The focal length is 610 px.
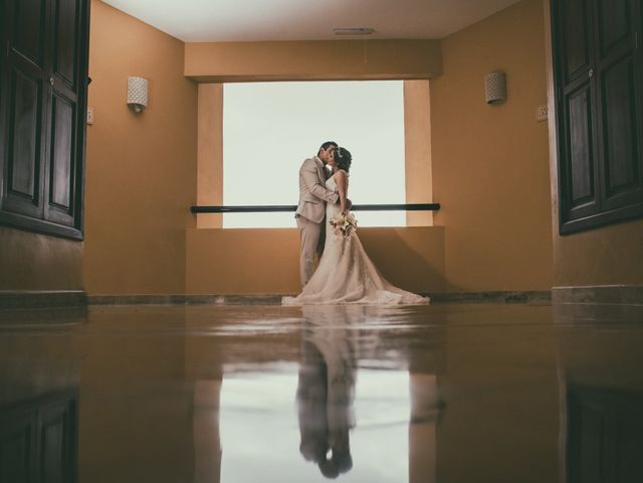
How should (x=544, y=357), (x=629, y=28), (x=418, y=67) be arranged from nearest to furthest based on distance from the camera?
(x=544, y=357) → (x=629, y=28) → (x=418, y=67)

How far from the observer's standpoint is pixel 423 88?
7211 millimetres

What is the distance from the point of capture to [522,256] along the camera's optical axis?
6.02 m

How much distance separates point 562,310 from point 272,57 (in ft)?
18.6

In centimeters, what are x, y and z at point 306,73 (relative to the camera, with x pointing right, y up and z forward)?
(-17, 193, 704)

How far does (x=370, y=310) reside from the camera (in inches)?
97.4

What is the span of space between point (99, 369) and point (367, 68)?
22.6 ft

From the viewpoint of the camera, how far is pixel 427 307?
2773mm

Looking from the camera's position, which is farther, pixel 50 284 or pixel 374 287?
pixel 374 287

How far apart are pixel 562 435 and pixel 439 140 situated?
704cm

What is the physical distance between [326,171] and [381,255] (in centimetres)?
114

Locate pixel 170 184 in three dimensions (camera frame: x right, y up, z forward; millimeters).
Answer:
(-1686, 633, 6801)

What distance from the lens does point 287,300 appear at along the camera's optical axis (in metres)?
5.46

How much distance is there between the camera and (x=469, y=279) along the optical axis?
21.5 feet

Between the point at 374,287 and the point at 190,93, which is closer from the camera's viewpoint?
the point at 374,287

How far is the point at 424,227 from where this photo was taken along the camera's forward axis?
685cm

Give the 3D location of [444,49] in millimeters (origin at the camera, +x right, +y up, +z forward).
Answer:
(1401, 2178, 6941)

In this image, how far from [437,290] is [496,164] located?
1.50 m

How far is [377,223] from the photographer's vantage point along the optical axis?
23.5ft

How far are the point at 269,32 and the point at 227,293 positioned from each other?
2.94 meters

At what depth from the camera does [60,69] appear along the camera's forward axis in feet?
10.7

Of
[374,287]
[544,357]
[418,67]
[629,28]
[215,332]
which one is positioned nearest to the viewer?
[544,357]

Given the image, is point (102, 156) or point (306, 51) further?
point (306, 51)
